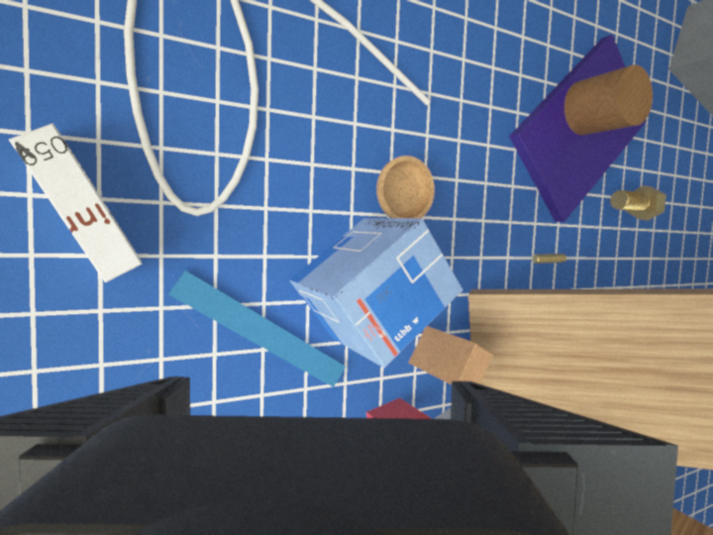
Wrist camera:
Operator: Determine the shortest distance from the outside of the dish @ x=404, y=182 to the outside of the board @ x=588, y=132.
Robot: around 10.2cm
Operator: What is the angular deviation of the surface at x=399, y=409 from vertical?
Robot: around 0°
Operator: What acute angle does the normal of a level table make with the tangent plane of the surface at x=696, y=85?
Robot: around 0°
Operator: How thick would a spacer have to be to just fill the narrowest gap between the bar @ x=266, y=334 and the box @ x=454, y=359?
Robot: around 6.0cm
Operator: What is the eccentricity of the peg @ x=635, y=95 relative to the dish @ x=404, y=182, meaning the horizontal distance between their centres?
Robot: around 21.4cm
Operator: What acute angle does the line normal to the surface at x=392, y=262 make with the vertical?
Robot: around 0°
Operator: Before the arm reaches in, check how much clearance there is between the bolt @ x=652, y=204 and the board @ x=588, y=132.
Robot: around 2.6cm
